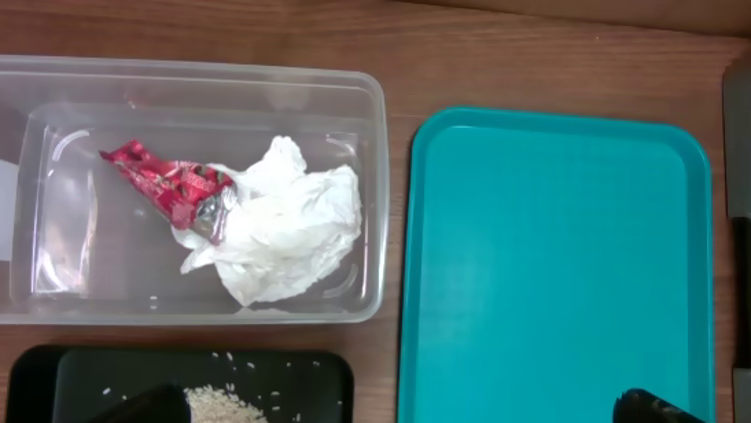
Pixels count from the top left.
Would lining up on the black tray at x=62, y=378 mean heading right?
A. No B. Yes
A

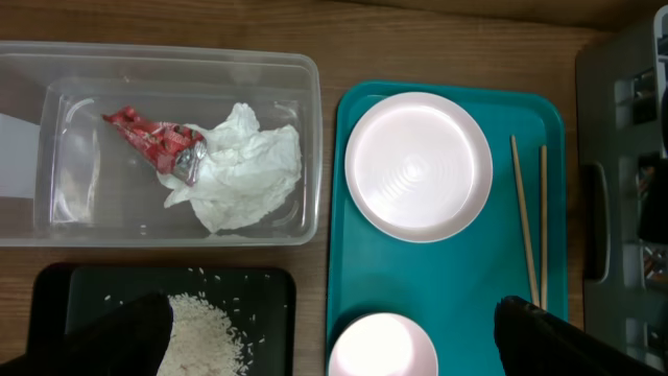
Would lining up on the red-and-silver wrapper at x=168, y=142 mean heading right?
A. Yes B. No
B

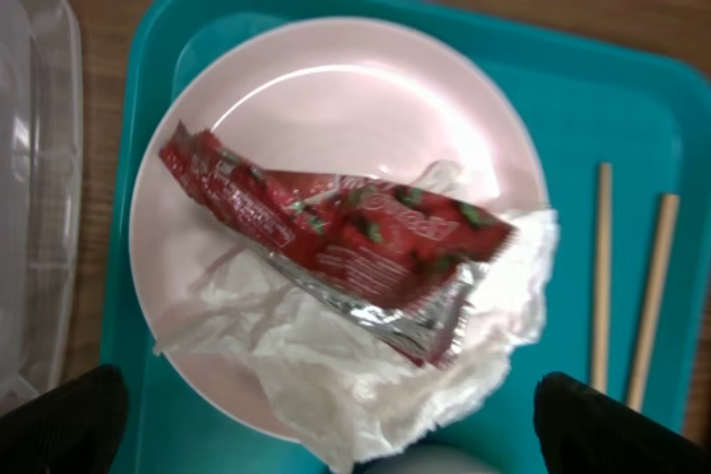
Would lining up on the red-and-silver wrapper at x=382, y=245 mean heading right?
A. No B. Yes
B

